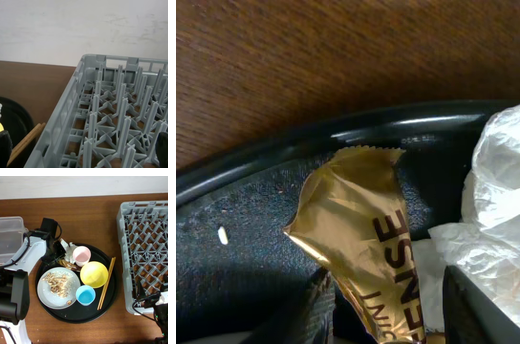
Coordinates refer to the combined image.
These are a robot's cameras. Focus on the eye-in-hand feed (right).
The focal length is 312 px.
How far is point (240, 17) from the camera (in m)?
0.09
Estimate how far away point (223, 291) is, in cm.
11.5
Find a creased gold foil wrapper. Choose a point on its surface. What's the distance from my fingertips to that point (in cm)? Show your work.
Where the fingertips would meet: at (388, 282), depth ≈ 9.5 cm
Creased gold foil wrapper: at (362, 249), depth ≈ 8.0 cm
Forward = object depth - fingertip depth = 8.0 - 9.5 = -1.5 cm
Right of the fingertips ≈ -0.7 cm
Down from the fingertips ≈ -1.4 cm
Total distance = √(forward² + right² + down²) = √((-1.5)² + (-0.7)² + (-1.4)²) = 2.2 cm
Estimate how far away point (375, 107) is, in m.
0.10
